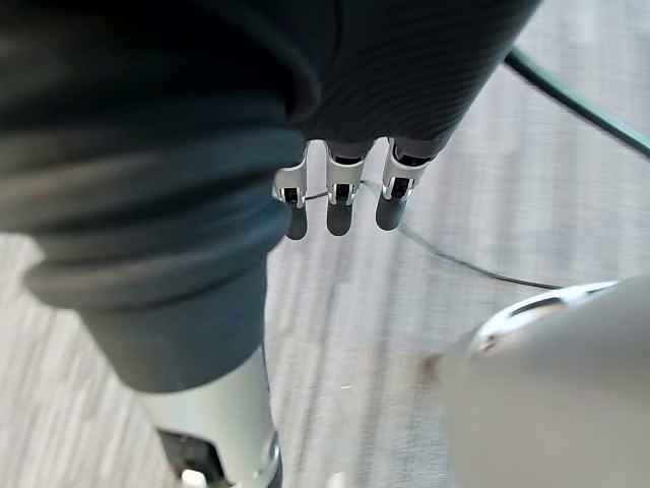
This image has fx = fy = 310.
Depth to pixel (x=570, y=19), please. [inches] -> 21.1 inches
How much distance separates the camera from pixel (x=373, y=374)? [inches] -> 21.7 inches
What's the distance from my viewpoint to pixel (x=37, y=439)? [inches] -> 36.3 inches
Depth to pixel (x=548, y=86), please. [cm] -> 11.8 centimeters
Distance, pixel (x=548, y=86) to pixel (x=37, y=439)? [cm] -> 139.4 centimeters
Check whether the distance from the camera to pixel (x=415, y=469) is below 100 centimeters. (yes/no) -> yes
